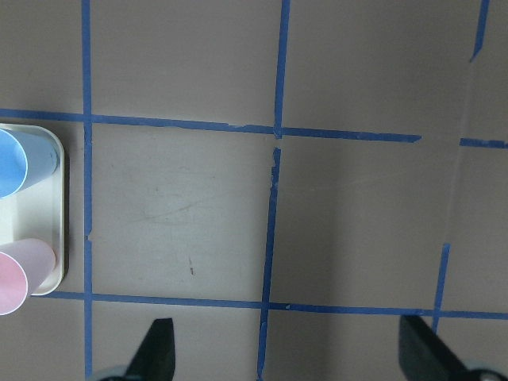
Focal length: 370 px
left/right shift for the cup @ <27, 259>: left: 27.7 centimeters
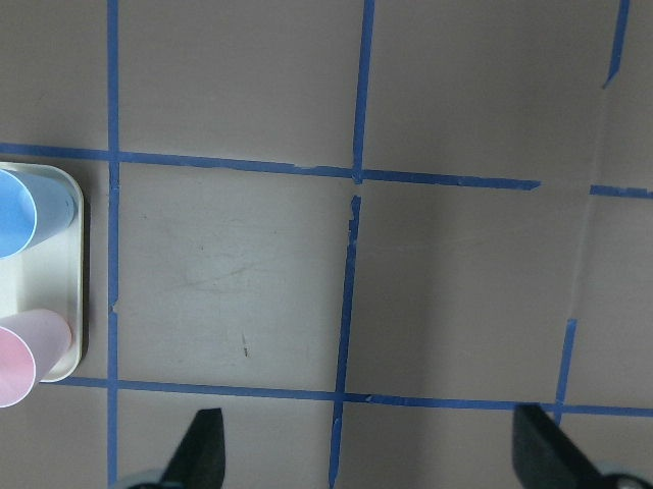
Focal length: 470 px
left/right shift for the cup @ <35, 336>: left: 27.8 centimeters
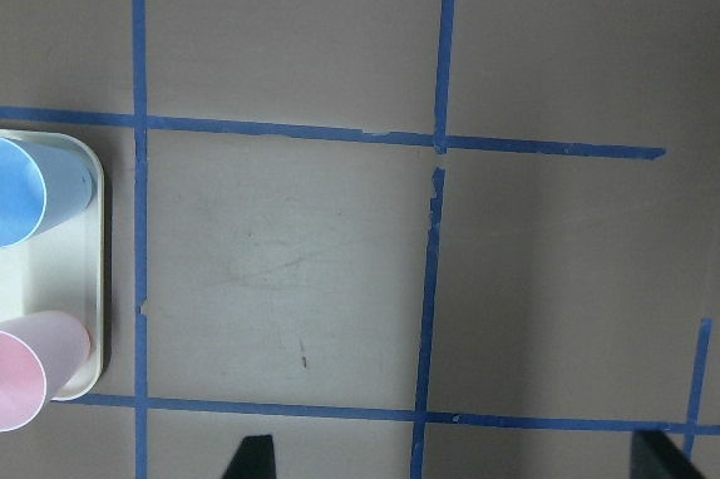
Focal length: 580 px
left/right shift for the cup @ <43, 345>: left: 27.6 centimeters
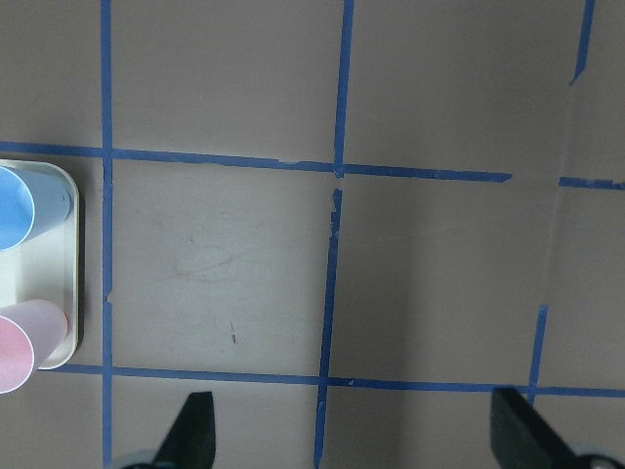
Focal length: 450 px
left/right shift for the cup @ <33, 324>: left: 28.1 centimeters
